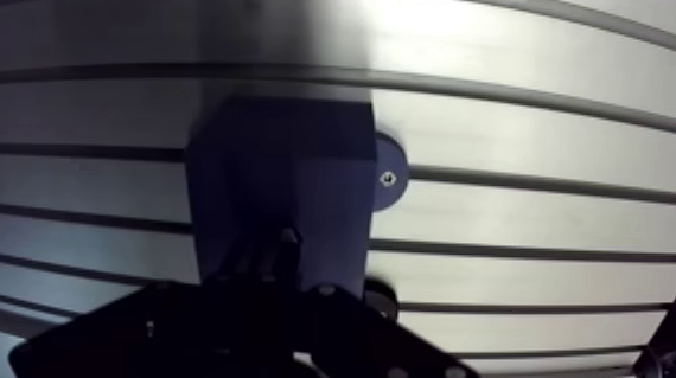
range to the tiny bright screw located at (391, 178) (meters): 0.238
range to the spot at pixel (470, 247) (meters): 0.275
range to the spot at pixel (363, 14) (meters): 0.206
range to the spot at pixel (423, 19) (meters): 0.205
